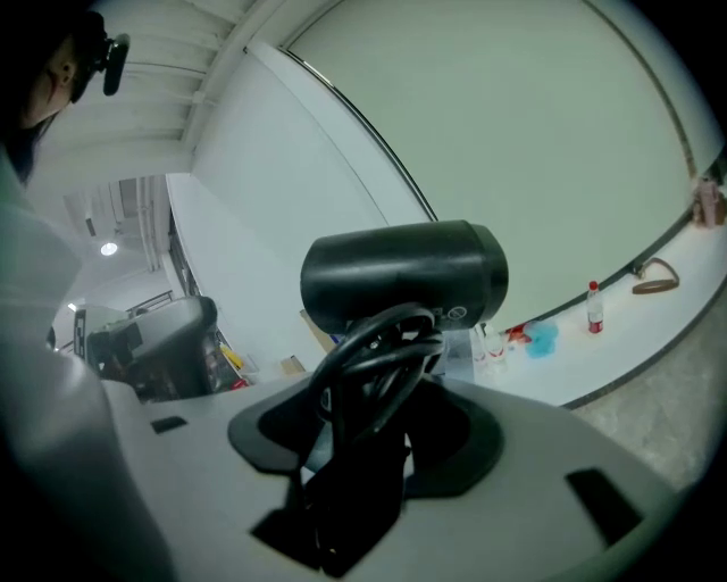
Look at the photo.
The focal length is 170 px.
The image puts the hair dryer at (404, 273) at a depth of 10 cm.
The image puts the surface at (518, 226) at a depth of 46 cm.
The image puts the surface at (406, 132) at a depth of 49 cm.
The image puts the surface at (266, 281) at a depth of 86 cm.
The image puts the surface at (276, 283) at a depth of 83 cm.
